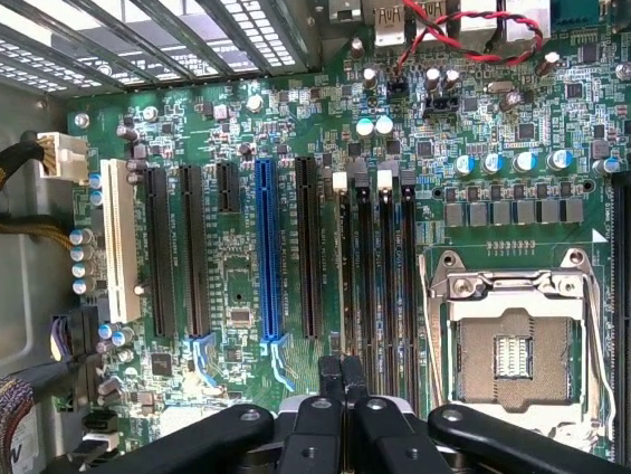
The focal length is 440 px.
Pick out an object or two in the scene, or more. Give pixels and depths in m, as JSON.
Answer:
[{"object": "green motherboard", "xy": [227, 284], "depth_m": 0.231}]

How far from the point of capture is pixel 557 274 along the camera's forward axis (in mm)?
201

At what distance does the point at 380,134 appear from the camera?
0.21 metres

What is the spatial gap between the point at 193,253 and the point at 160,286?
2.5 cm

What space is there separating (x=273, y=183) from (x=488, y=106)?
108 mm

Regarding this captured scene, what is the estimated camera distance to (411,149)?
0.21 meters

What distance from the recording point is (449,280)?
208 millimetres

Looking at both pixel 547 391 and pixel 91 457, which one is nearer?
pixel 547 391

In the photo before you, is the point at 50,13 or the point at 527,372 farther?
the point at 527,372

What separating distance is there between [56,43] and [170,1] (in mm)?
60

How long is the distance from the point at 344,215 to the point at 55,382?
14.9 cm

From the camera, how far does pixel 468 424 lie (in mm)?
100

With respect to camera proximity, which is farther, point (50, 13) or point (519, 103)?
point (519, 103)

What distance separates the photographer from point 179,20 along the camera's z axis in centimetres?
15.9

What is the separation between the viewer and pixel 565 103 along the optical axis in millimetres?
202

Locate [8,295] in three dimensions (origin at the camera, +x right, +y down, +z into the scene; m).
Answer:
(-0.150, 0.029, 0.208)

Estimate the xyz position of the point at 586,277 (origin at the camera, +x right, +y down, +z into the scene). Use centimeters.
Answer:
(12.3, 1.8, 20.0)

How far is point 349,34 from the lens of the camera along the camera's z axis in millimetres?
214
